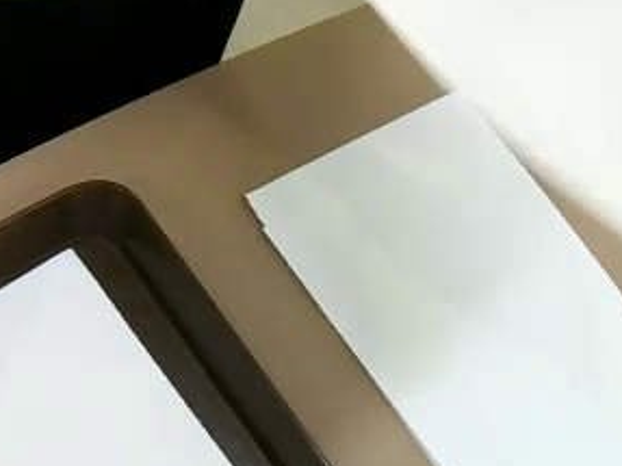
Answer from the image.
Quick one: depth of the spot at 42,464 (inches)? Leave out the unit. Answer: 14.8
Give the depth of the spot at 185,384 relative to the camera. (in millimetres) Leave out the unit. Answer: 418
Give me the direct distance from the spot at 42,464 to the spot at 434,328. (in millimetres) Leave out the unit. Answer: 254
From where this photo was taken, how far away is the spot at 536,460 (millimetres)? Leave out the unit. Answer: 477
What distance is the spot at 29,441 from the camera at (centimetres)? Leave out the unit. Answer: 37.8
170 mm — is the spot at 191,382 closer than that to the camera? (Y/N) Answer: N
